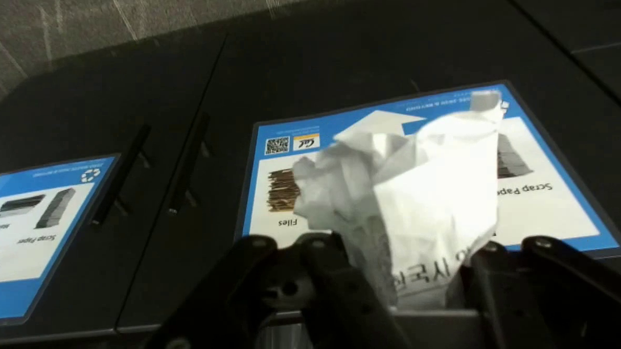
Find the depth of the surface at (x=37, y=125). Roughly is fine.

60 centimetres or so.

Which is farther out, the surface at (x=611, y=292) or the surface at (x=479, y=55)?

The surface at (x=479, y=55) lies farther out.

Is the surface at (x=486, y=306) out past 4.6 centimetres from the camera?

Yes.

